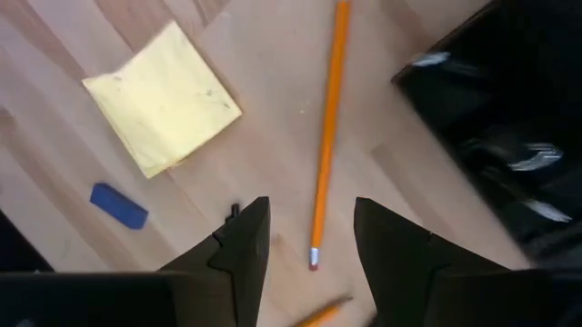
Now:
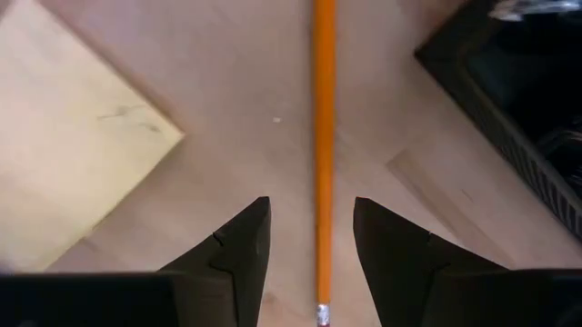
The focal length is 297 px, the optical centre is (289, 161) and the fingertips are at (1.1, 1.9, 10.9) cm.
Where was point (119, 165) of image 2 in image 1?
[201, 125]
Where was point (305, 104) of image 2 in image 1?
[320, 104]
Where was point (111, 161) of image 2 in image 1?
[197, 121]
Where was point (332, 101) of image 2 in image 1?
[337, 103]
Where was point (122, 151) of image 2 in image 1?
[205, 116]
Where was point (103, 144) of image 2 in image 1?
[195, 111]
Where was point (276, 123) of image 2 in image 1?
[301, 113]
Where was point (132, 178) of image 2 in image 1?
[207, 134]
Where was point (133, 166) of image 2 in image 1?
[210, 126]
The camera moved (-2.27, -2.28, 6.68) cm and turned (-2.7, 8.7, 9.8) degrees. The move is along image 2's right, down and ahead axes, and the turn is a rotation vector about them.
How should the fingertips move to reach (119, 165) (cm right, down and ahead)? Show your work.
In image 1: (201, 125)
Lens distortion: small
With the camera's turn undone = (201, 125) rotated by (2.7, -8.7, -9.8) degrees = (142, 129)
Disparity in y = 129 - 165 = -36 px
Pixels from centre = 129 - 161 = -32 px
Depth = (focal length × move down - pixels from centre × move ahead) / disparity = (297 × (-2.28) - (-32) × 6.68) / (-36) = (-677.16 - (-213.76)) / (-36) = -463.4 / (-36) = 12.9 cm
Right of the camera = (x - centre x) × depth / focal length = (119 - 289) × 12.9 / 297 = -7.4 cm
Down from the camera = (y - centre y) × depth / focal length = (165 - 161) × 12.9 / 297 = 0.2 cm
From the fingertips = (right, down, depth) - fingertips = (-7.4, 0.2, 12.9) - (1.1, 1.9, 10.9) = (-8.5, -1.7, 2.0) cm
Between the fingers? no
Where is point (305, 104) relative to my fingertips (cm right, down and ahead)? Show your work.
In image 1: (320, 104)
Lens distortion: small
With the camera's turn undone = (320, 104) rotated by (2.7, -8.7, -9.8) degrees = (264, 89)
Disparity in x = 264 - 305 = -41 px
Pixels from centre = 264 - 289 = -25 px
Depth = (focal length × move right - pixels from centre × move ahead) / disparity = (297 × (-2.27) - (-25) × 6.68) / (-41) = (-674.19 - (-167)) / (-41) = -507.19 / (-41) = 12.4 cm
Right of the camera = (x - centre x) × depth / focal length = (305 - 289) × 12.4 / 297 = 0.7 cm
Down from the camera = (y - centre y) × depth / focal length = (104 - 161) × 12.4 / 297 = -2.4 cm
From the fingertips = (right, down, depth) - fingertips = (0.7, -2.4, 12.4) - (1.1, 1.9, 10.9) = (-0.4, -4.3, 1.5) cm
Between the fingers? no
